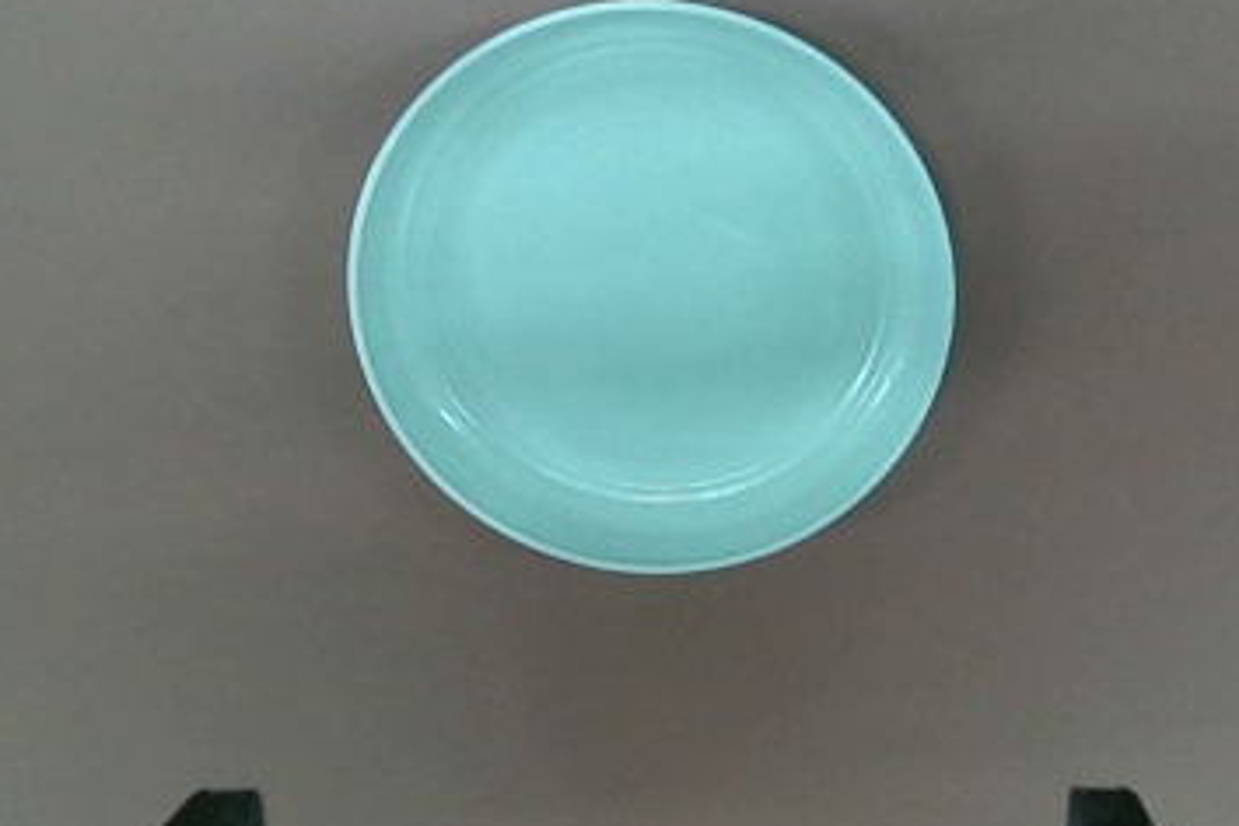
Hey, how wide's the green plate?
Around 7.7 inches across.

